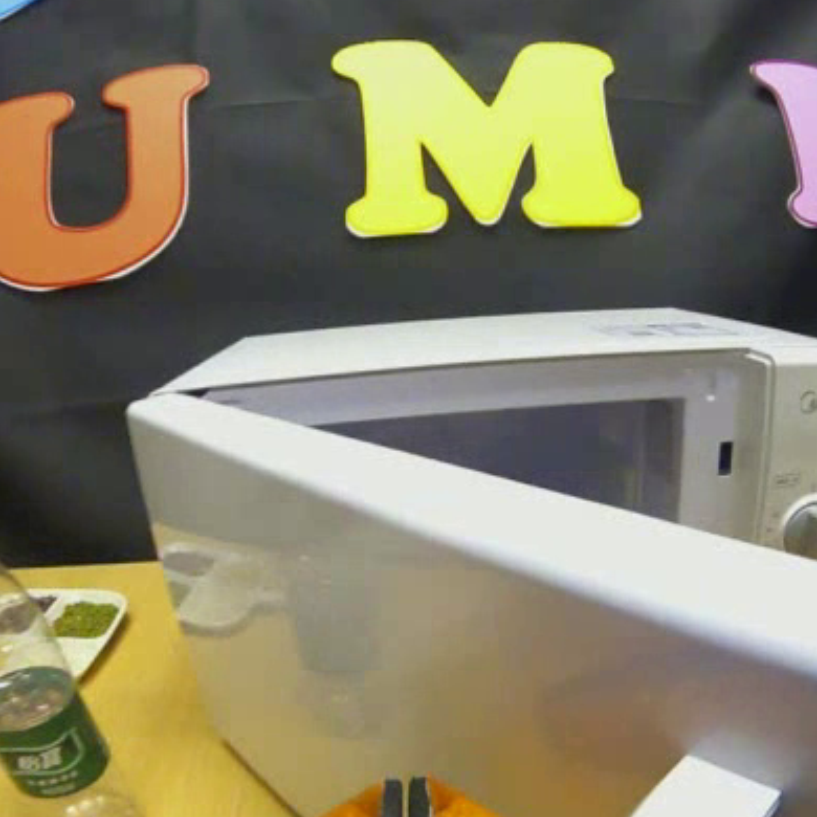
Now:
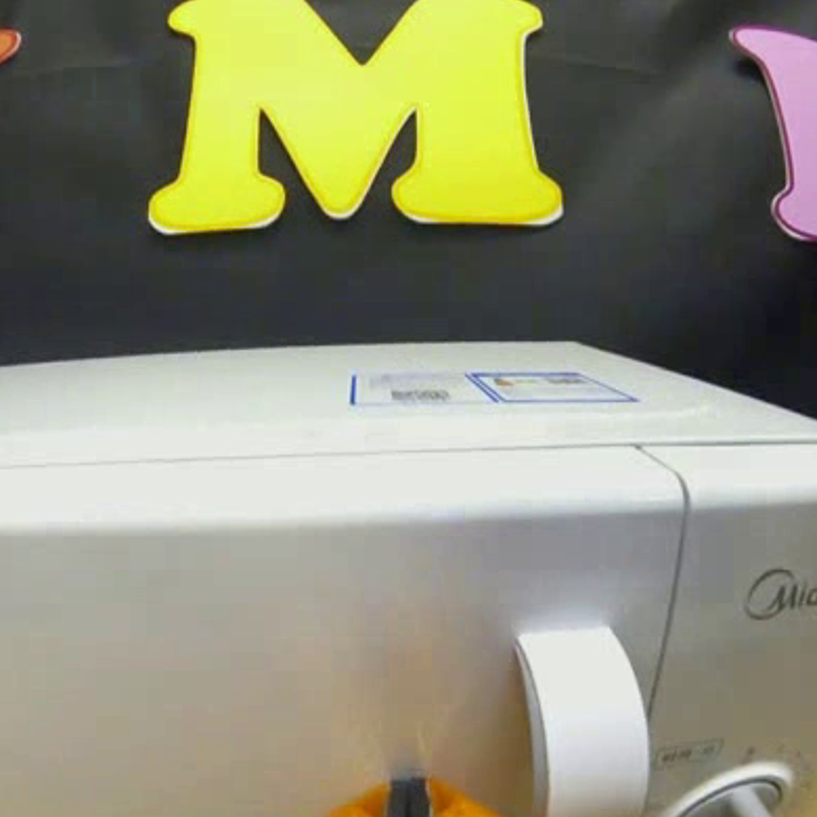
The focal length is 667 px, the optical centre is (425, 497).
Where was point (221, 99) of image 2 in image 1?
[387, 132]
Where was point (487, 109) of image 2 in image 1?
[582, 140]
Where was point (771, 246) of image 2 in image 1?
[790, 233]
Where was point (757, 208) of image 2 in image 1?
[777, 205]
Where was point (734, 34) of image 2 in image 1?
[753, 68]
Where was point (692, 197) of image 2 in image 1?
[731, 200]
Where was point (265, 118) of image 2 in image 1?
[423, 147]
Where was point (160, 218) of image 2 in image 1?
[356, 225]
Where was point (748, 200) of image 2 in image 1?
[771, 199]
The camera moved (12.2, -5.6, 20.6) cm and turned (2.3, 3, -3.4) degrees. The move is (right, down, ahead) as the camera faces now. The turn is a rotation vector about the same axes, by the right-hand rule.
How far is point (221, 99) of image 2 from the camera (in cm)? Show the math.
In image 1: (387, 132)
Lens distortion: too large to triangulate
Depth ≈ 45.2 cm
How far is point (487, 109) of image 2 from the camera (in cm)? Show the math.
In image 1: (582, 140)
Lens distortion: too large to triangulate
Depth ≈ 48.6 cm
